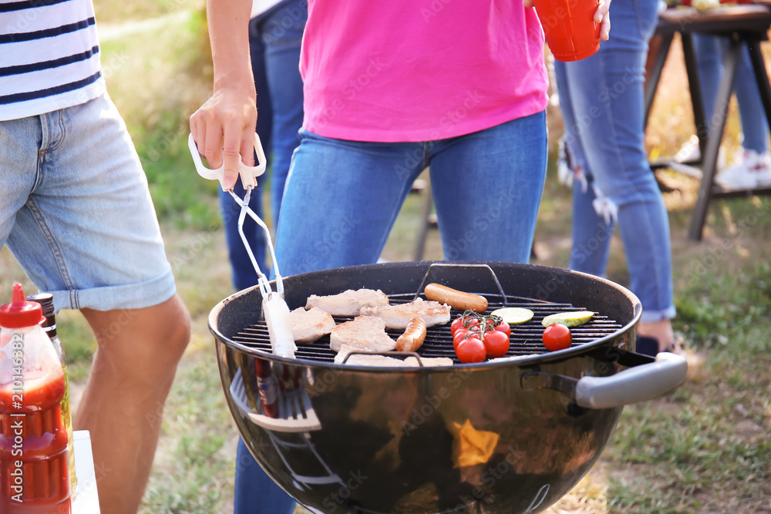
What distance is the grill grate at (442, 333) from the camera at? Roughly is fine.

That's 55 in.

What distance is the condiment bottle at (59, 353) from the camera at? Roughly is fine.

That's 50 in.

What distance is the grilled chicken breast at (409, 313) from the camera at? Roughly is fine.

That's 55 in.

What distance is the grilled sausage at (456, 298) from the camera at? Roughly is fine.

That's 57 in.

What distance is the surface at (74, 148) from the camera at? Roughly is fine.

That's 58 in.

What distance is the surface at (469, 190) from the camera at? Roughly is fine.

That's 63 in.

